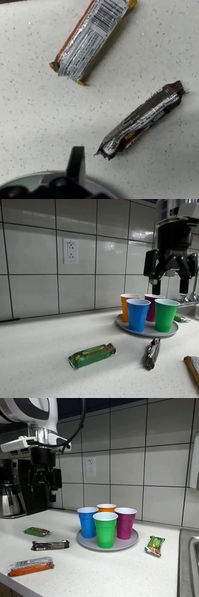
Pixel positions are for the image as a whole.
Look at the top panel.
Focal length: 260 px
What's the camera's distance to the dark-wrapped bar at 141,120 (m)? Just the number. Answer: 0.320
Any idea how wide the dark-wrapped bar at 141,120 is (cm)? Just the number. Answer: 2.9
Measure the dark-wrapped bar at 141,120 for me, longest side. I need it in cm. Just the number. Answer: 13.5
